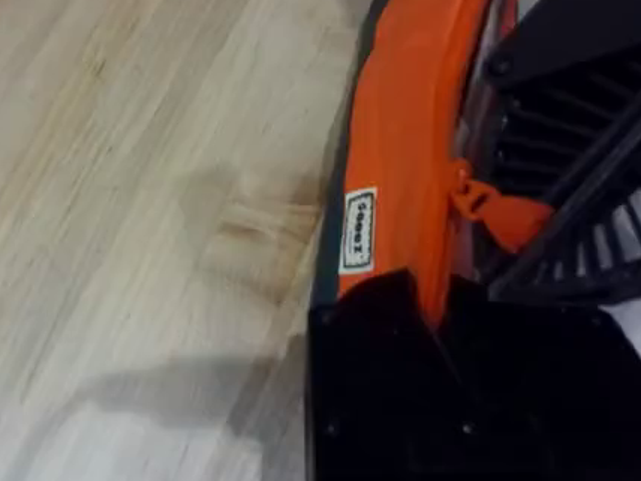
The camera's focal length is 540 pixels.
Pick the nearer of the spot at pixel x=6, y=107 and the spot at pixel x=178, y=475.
the spot at pixel x=178, y=475
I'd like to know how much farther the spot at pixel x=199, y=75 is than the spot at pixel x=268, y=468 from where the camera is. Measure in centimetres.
5.4cm
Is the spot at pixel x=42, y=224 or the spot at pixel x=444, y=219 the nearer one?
the spot at pixel x=444, y=219
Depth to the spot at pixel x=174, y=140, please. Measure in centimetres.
28.8cm
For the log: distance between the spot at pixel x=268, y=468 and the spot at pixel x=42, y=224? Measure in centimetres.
16.3cm
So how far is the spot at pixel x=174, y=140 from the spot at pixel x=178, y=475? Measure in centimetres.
16.6cm
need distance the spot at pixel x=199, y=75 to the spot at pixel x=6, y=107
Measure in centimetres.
10.5cm
